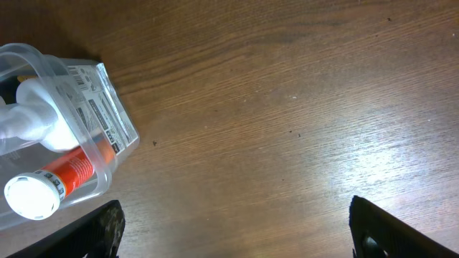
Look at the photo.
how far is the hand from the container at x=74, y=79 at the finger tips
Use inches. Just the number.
7.4
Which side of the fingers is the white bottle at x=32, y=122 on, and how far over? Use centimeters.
left: 14.0
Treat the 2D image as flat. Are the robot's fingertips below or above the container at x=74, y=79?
Below.
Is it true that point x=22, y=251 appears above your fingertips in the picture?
No.
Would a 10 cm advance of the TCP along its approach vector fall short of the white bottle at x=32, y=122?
No.
